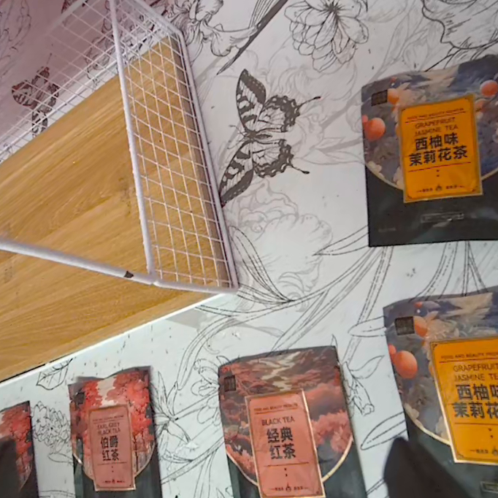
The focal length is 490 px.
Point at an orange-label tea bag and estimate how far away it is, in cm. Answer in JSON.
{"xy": [279, 415], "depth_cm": 27.9}
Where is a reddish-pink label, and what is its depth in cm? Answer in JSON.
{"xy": [108, 422], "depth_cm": 35.5}
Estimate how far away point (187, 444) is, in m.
0.314
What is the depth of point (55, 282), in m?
0.402
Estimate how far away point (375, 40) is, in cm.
29.2
